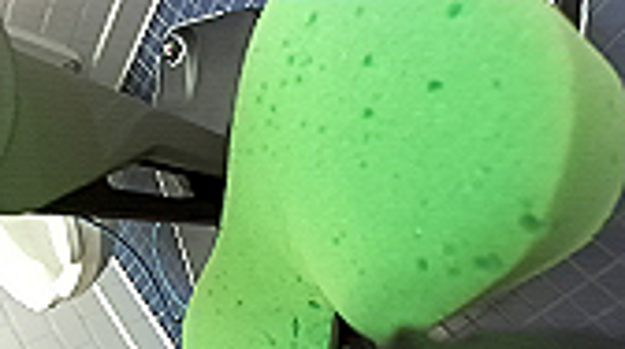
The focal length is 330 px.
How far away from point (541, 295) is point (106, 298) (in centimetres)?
125.1

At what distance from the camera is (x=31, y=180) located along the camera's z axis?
6.18 inches

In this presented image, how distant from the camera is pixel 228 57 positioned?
549 mm

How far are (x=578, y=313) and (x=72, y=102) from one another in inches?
22.75

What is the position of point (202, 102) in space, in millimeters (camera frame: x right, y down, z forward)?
(-178, -133, 573)

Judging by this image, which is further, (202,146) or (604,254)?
(604,254)

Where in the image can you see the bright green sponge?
(399, 157)

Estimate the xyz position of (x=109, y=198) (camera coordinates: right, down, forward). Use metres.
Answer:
(-0.121, 0.013, 0.202)

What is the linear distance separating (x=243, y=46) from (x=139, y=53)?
1.502 feet

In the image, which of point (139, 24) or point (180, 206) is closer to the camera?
point (180, 206)

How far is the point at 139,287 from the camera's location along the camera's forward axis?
115.8 centimetres

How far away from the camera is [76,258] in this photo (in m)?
0.609

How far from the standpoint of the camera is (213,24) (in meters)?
0.564

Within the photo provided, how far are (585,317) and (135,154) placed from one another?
0.549 metres

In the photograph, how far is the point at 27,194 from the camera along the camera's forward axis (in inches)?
6.21

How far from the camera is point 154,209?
22.9 centimetres

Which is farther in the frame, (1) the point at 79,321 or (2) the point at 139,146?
(1) the point at 79,321

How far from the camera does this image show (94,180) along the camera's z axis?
0.615 ft
